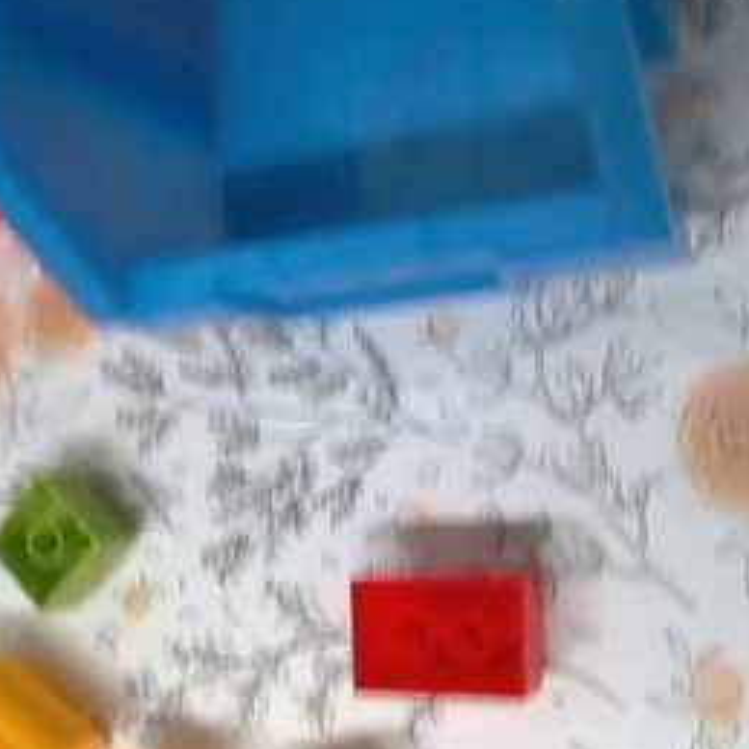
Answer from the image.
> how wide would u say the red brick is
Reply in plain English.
0.034 m or so.
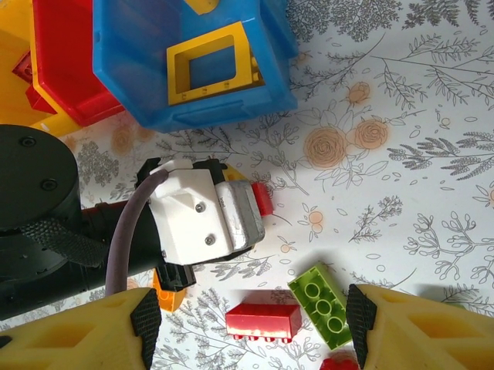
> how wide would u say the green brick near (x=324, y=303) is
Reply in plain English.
0.035 m or so.
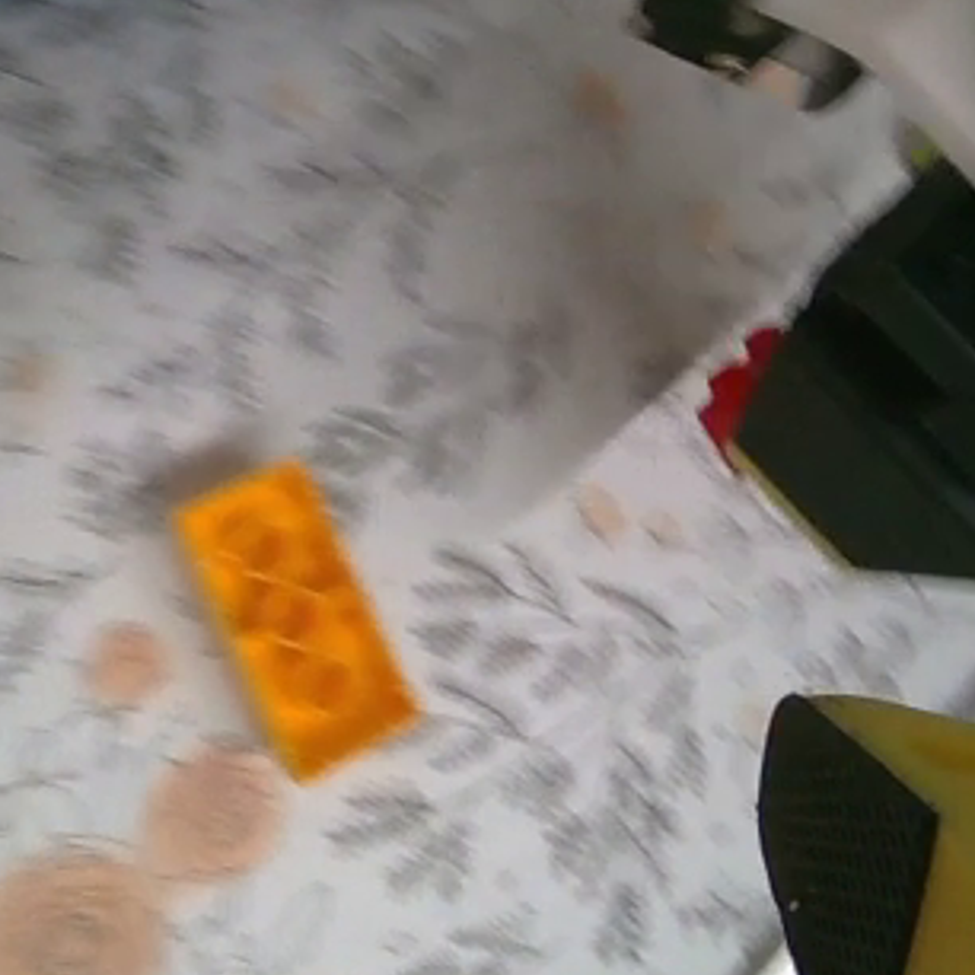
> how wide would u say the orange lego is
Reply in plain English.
0.034 m or so.
